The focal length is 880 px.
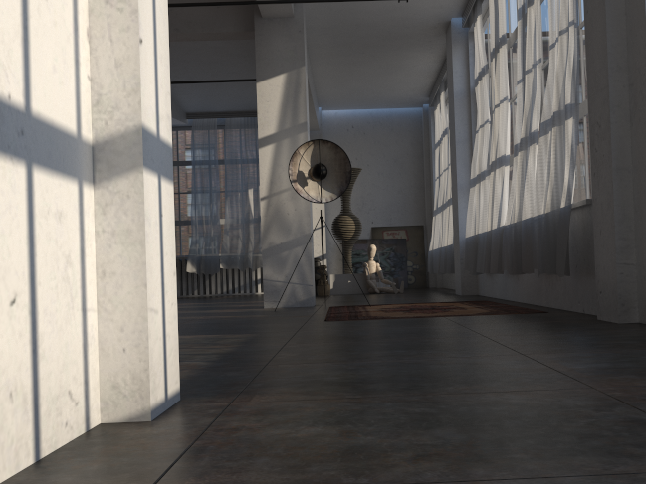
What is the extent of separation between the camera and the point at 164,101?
2736 millimetres

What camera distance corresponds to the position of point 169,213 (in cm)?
275

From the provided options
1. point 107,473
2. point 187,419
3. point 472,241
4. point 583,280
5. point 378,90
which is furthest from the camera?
point 378,90

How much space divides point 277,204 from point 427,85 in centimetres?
747

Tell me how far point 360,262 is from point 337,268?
1.86 ft

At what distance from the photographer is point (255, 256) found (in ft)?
61.3

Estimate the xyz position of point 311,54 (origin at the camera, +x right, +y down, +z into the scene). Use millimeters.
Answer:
(-189, -3056, 14412)

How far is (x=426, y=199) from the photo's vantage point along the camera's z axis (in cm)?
1903

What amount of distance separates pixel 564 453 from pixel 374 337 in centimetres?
338

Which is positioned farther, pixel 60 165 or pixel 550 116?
pixel 550 116

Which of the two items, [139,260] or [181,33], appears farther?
[181,33]

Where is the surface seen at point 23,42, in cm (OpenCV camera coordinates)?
(-64, -43, 195)

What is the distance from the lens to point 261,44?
34.8ft

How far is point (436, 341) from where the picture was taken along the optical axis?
4.63 m

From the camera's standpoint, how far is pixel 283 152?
1057cm

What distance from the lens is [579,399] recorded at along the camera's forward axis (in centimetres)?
243

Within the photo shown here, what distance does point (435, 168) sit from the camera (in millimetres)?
17715

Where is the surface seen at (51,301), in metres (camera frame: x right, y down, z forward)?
(-0.62, 0.14, 2.05)

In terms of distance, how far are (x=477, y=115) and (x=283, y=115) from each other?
9.63 feet

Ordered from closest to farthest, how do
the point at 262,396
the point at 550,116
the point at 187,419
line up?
the point at 187,419
the point at 262,396
the point at 550,116

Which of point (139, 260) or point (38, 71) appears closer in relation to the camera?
point (38, 71)

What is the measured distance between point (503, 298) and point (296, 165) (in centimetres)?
291

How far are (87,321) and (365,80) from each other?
47.7ft
